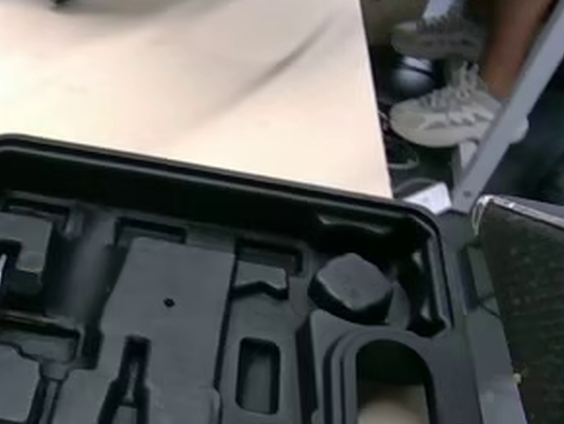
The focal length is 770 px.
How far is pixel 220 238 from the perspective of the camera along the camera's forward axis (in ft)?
0.985

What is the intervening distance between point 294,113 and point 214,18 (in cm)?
9.9

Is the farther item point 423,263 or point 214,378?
point 423,263

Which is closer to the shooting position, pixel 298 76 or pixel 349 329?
pixel 349 329

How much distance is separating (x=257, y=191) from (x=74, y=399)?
113mm

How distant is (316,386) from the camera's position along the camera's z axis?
0.249 metres

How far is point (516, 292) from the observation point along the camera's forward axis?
9.6 centimetres

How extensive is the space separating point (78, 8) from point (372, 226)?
0.795ft

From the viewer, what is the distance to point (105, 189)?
11.62 inches

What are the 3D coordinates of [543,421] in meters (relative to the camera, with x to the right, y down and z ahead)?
(0.029, 0.024, 0.089)

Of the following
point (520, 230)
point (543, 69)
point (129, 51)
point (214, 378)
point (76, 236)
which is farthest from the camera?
point (543, 69)

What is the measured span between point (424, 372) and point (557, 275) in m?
0.179

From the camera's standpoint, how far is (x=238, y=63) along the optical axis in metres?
0.440

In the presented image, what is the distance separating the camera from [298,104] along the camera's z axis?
1.385ft

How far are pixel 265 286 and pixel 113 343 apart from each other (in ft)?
0.219

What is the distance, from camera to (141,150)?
1.209 ft

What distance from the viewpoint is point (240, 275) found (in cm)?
28.5

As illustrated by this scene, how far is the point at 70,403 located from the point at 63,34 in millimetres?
264

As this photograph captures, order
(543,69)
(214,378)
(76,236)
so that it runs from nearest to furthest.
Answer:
(214,378), (76,236), (543,69)

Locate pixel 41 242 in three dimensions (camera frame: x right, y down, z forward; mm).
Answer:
(-85, 10, 262)

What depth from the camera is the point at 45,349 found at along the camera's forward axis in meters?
0.248

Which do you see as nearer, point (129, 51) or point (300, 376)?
point (300, 376)

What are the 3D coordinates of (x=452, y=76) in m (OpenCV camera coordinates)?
(0.319, -0.255, 1.549)
